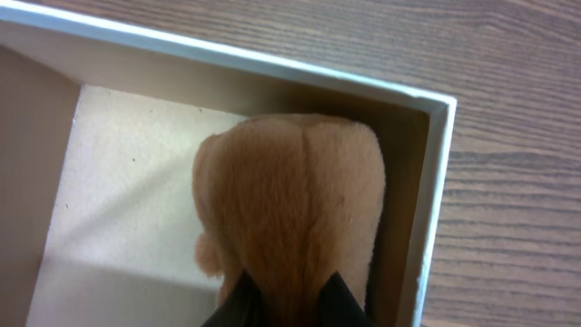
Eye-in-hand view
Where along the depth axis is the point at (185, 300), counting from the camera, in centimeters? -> 18.3 cm
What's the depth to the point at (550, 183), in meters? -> 0.197 m
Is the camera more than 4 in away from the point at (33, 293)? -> Yes
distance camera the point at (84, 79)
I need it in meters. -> 0.169 m
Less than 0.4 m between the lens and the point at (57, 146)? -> Yes
